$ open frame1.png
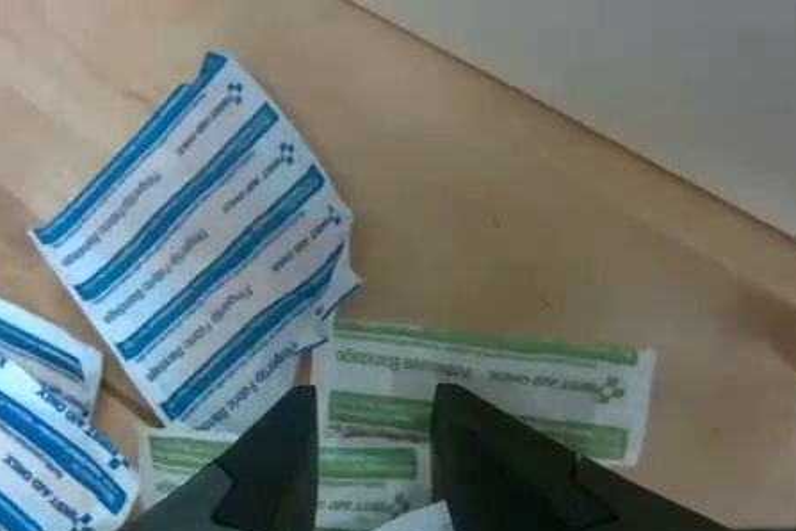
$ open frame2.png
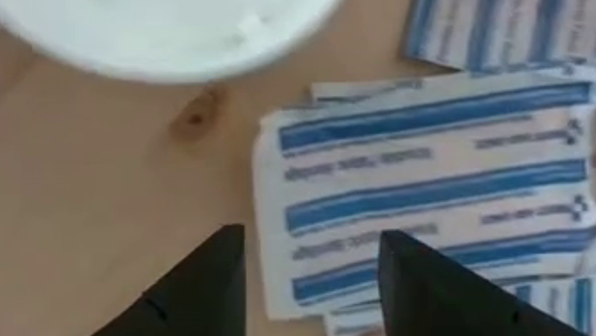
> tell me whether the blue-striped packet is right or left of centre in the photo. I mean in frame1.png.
Left
